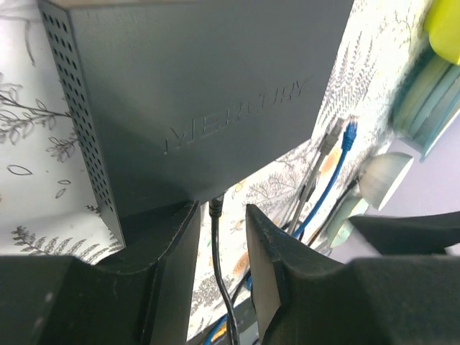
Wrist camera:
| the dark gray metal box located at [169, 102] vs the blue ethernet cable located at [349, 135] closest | the dark gray metal box |
